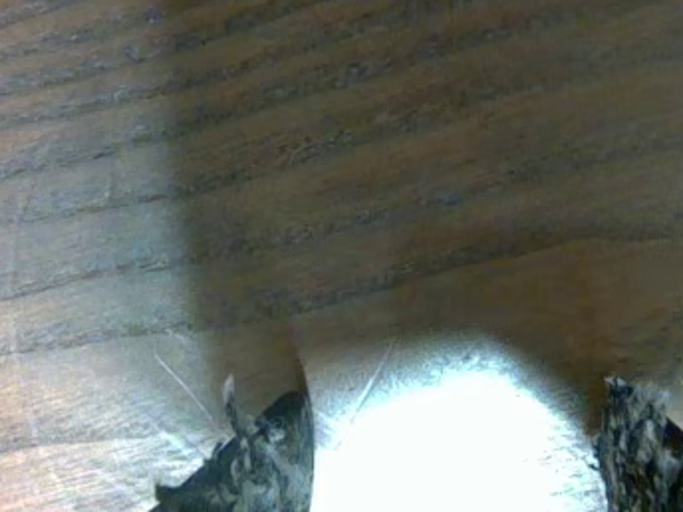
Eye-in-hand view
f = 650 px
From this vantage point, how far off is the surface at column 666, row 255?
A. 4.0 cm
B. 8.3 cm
B
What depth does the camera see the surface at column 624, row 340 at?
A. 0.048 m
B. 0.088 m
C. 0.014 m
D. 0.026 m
B
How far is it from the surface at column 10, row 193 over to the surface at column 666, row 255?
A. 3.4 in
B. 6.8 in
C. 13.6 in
A
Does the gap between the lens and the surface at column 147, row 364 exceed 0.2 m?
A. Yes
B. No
B
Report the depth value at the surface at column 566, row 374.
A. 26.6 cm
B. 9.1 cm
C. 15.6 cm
B
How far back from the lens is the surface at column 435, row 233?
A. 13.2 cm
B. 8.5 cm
B
